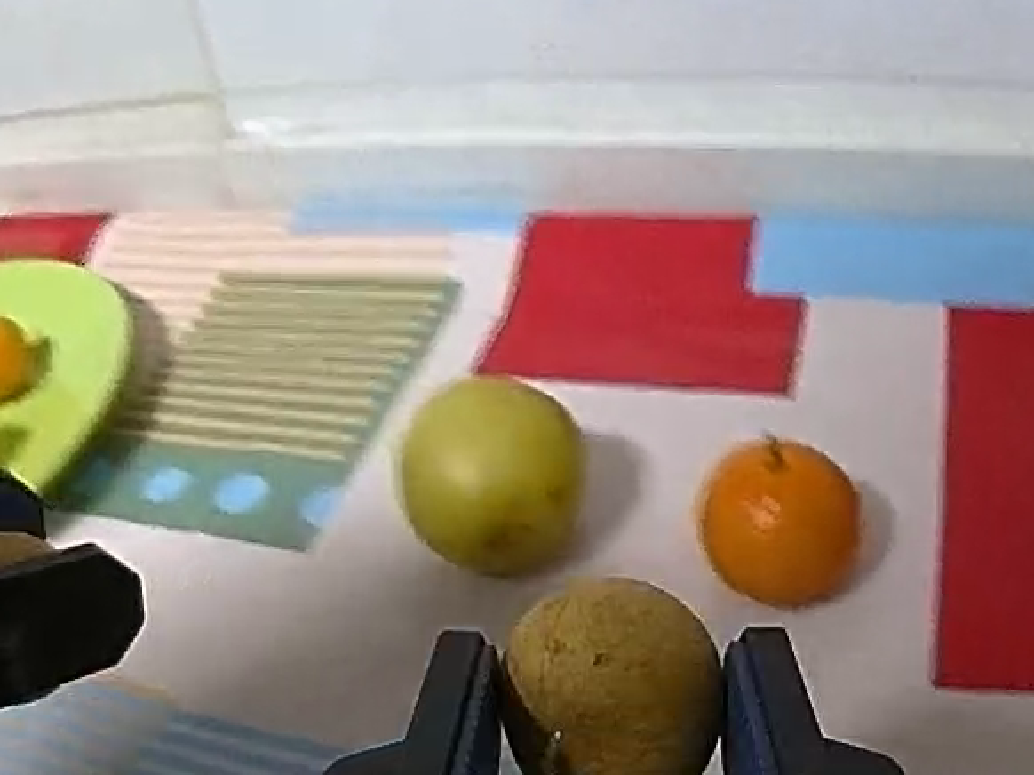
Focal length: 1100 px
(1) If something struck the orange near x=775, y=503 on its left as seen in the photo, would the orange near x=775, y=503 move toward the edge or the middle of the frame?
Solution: the edge
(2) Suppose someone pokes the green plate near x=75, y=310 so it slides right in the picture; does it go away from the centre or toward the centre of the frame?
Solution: toward the centre
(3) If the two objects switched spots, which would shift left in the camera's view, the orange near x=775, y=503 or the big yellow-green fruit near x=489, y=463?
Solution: the orange
